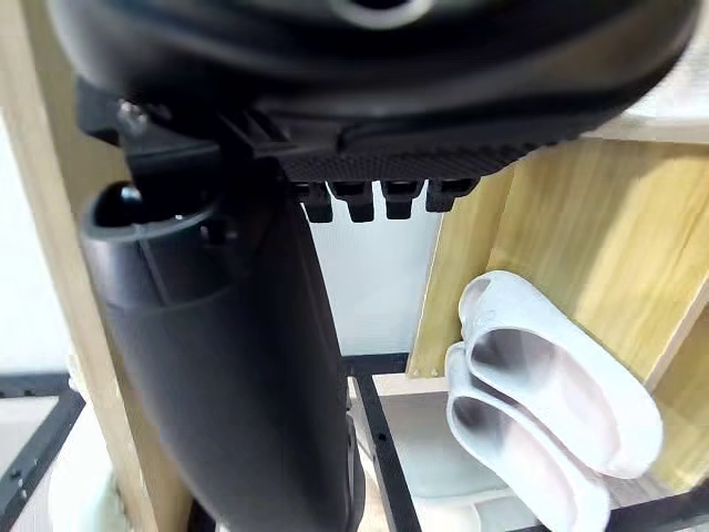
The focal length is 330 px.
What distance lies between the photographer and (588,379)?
0.852ft

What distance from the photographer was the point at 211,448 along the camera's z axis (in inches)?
2.36

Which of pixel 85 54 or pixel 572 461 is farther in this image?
pixel 572 461

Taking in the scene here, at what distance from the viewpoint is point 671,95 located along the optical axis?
0.630 feet

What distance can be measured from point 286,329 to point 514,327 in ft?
0.951

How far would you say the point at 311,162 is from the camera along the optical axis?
0.062 metres

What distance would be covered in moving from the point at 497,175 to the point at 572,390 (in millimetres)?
218

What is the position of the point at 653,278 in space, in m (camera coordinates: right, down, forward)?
(0.208, 0.005, 0.237)

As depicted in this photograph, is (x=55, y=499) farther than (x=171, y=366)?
Yes

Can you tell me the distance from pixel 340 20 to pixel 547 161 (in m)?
0.358

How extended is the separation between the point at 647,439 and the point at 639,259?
0.125 metres

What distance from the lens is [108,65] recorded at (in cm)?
4.3

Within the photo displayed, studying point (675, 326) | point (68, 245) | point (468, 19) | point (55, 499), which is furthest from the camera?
point (675, 326)

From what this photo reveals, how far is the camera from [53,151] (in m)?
0.090

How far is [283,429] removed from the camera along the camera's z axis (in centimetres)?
6.2

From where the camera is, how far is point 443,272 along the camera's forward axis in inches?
15.44

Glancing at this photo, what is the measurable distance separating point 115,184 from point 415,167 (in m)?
0.055

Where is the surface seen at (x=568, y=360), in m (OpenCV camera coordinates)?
(0.172, 0.074, 0.278)

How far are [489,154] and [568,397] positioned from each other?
0.296 m

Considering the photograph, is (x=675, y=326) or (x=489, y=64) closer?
(x=489, y=64)

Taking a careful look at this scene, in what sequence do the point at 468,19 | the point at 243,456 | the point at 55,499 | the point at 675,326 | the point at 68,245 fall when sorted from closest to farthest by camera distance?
the point at 468,19
the point at 243,456
the point at 68,245
the point at 55,499
the point at 675,326

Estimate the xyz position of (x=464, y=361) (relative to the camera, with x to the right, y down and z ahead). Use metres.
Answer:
(0.119, 0.105, 0.387)

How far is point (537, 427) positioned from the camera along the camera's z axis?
305 millimetres
